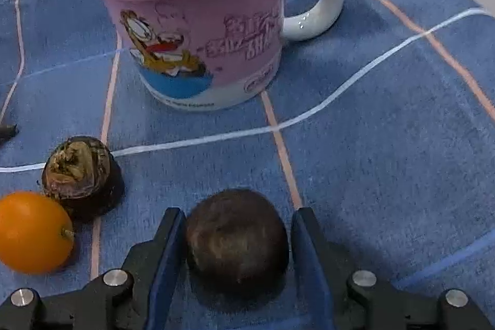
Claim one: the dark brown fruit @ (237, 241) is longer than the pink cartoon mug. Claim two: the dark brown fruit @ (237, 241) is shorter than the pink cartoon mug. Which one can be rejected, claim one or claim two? claim one
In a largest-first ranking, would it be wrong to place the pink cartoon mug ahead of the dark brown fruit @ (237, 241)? no
